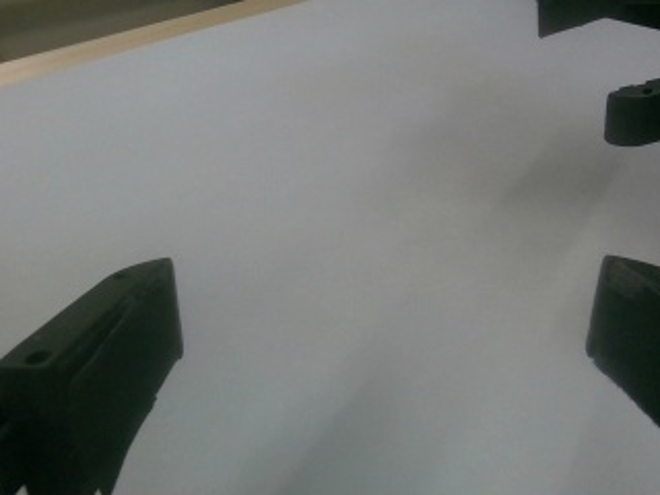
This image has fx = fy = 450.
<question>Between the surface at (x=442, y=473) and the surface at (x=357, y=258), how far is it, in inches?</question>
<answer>That's roughly 4.1 in.</answer>
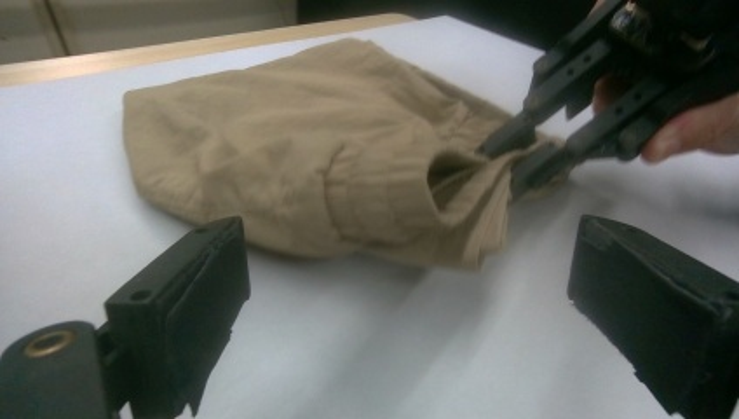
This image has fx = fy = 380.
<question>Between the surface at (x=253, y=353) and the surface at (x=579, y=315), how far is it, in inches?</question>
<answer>That's roughly 6.5 in.</answer>
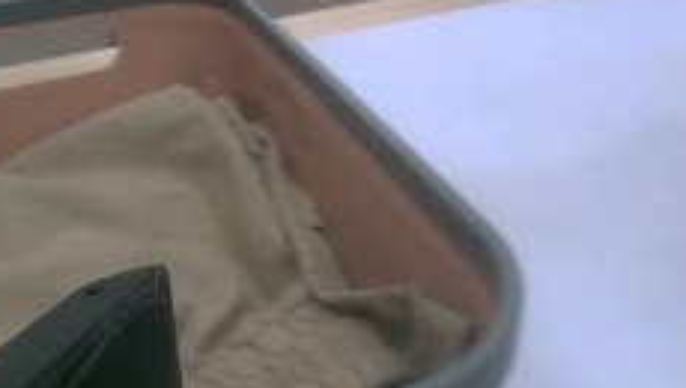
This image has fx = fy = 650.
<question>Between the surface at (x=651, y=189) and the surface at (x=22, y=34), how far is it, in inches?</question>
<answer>That's roughly 12.2 in.</answer>
